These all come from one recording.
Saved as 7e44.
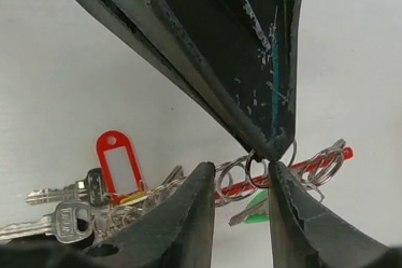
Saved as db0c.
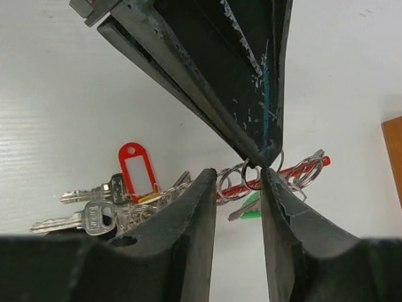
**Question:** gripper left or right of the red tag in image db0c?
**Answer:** right

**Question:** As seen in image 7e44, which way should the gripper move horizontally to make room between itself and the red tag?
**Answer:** right

